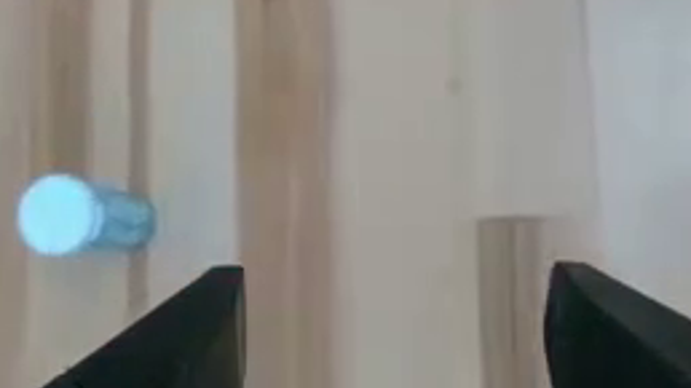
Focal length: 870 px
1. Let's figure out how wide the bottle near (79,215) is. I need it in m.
0.022 m
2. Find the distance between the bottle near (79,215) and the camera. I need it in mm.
278 mm
